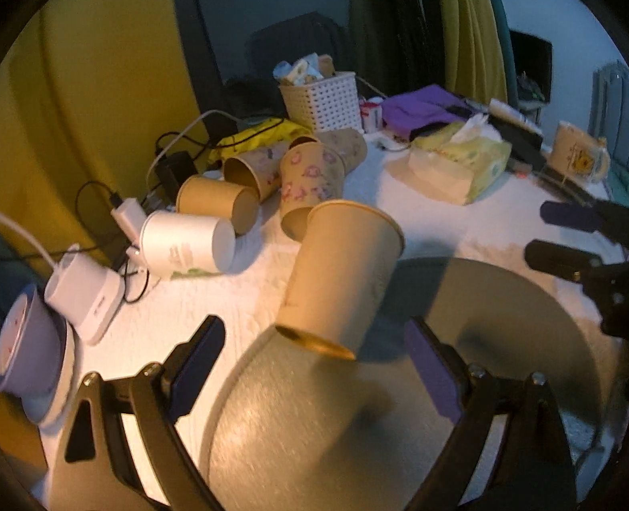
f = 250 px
Input: What distance is there between the surface at (344, 275) and the surface at (475, 327)?
(a) 4.2 inches (b) 16.9 inches (c) 8.5 inches
Output: a
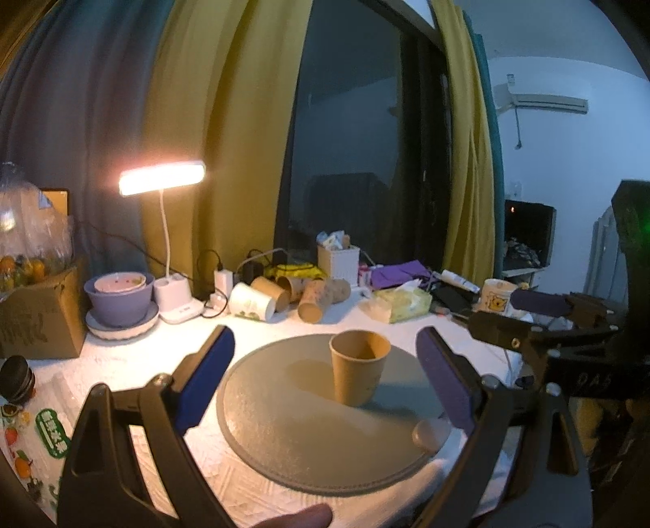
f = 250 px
Input: What distance is there between the surface at (180, 253) and the surface at (162, 82)?
(a) 15.2 inches (b) 31.8 inches
Output: a
